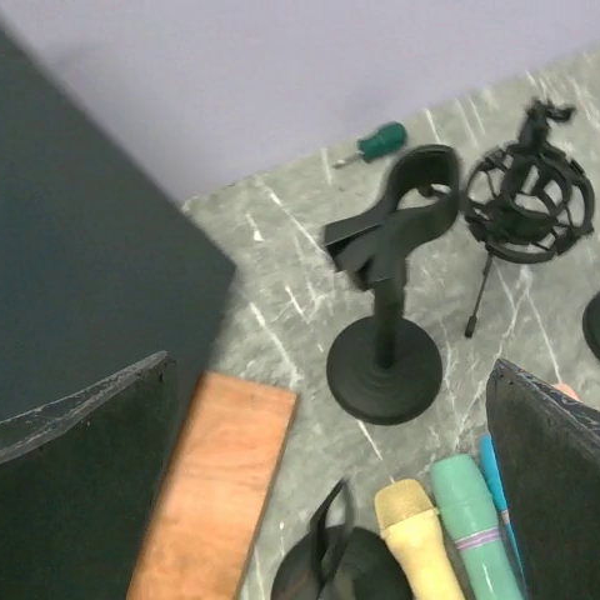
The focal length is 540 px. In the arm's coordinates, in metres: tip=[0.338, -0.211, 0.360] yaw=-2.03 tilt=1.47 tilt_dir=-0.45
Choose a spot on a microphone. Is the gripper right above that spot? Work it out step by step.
Microphone: at (408, 519)
Spot straight below the gripper: (351, 555)
Error right in the picture ≈ 0.043 m
Error up in the picture ≈ 0.021 m
Picture right, in the arm's axes = (cos(yaw), sin(yaw)) = (cos(-2.03), sin(-2.03)) = (-0.443, -0.896)
Picture up, in the arm's axes = (-sin(yaw), cos(yaw)) = (0.896, -0.443)
Move = error right · picture right + error up · picture up = 0.043 · (-0.443, -0.896) + 0.021 · (0.896, -0.443) = (0.000, -0.048) m
Target = tip + move = (0.338, -0.211) + (0.000, -0.048) = (0.338, -0.259) m
Distance to move = √(0.000² + (-0.048)²) = 0.048 m
Lined up (within 0.02 m)? 0.048 ≥ 0.02, so no
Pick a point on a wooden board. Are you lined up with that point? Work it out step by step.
Wooden board: at (228, 453)
Spot straight below the gripper: (351, 555)
Error right in the picture ≈ -0.108 m
Error up in the picture ≈ 0.081 m
Picture right, in the arm's axes = (cos(yaw), sin(yaw)) = (cos(-2.03), sin(-2.03)) = (-0.443, -0.896)
Picture up, in the arm's axes = (-sin(yaw), cos(yaw)) = (0.896, -0.443)
Move = error right · picture right + error up · picture up = -0.108 · (-0.443, -0.896) + 0.081 · (0.896, -0.443) = (0.120, 0.061) m
Target = tip + move = (0.338, -0.211) + (0.120, 0.061) = (0.458, -0.150) m
Distance to move = √(0.120² + 0.061²) = 0.135 m
Lined up (within 0.02 m)? 0.135 ≥ 0.02, so no
